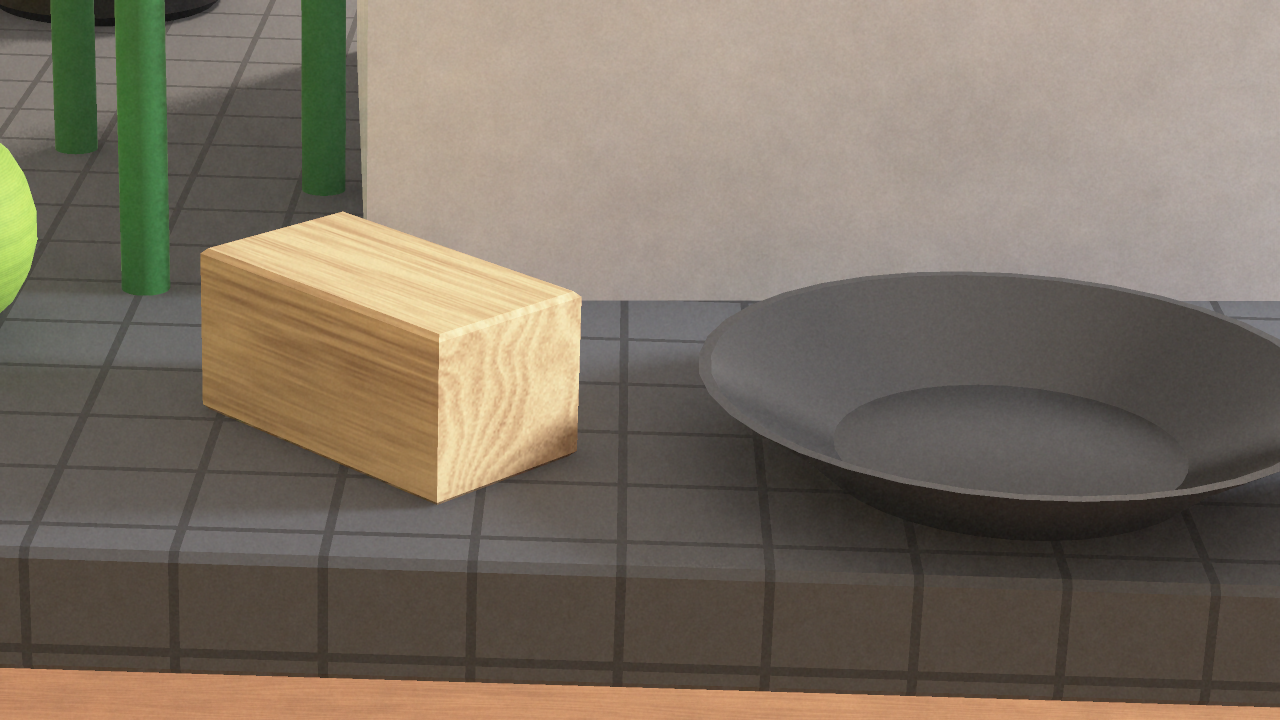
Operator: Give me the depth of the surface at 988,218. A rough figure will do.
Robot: Maybe 85 centimeters.
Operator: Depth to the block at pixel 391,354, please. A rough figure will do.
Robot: Roughly 71 centimeters from the viewpoint.
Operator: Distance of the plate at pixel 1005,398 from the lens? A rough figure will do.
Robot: Close to 78 centimeters.
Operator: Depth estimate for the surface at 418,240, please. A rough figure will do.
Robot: Estimated at 76 centimeters.
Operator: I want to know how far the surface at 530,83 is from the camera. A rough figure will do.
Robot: 82 centimeters from the camera.
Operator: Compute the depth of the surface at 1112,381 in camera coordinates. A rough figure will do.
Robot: 78 centimeters from the camera.
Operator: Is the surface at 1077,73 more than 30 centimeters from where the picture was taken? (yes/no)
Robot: yes
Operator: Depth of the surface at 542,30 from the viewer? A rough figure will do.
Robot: I'd estimate 82 centimeters.
